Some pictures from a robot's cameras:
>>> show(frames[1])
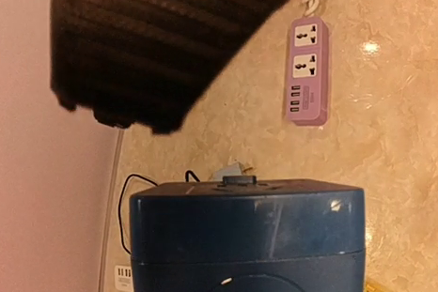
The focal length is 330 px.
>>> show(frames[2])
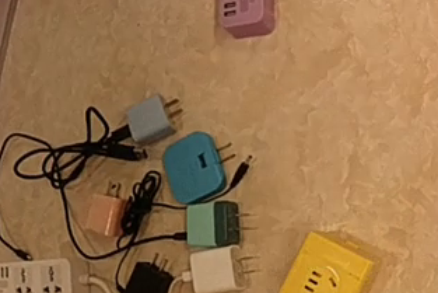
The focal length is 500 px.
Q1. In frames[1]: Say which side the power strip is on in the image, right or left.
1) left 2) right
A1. 2

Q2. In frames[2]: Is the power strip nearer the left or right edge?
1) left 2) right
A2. 1

